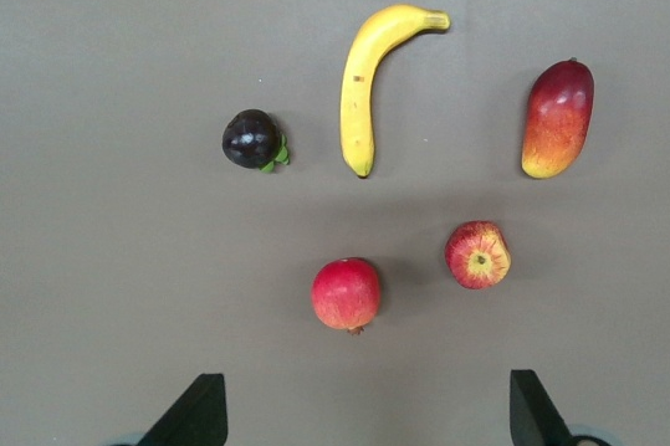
### I'd like to know the width of the dark purple fruit. I need it in centimeters. Return JSON.
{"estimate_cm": 6.2}

### Judging by the image, how wide do you think the apple located at 476,251 is (centimeters)? Return JSON.
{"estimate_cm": 6.4}

### Compute the depth of the dark purple fruit in camera coordinates. I need it in centimeters. Return JSON.
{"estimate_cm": 49.2}

### how far away is the banana from the camera in this shot
I need it in centimeters. Return JSON.
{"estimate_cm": 47.7}

